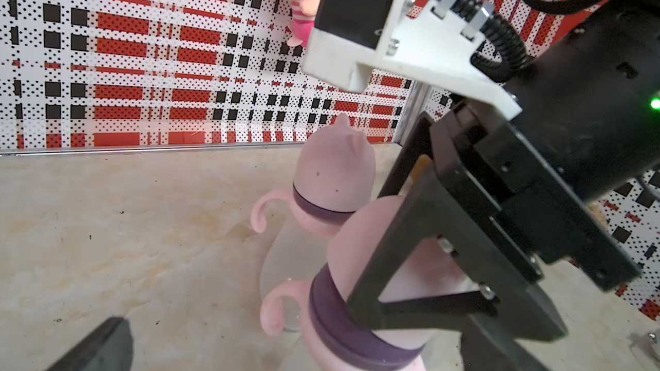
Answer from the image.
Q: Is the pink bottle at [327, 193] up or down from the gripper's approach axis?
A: down
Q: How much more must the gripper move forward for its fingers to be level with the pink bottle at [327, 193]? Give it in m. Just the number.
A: 0.161
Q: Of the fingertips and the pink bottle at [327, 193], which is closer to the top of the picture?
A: the pink bottle at [327, 193]
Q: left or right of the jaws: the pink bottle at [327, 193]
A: right
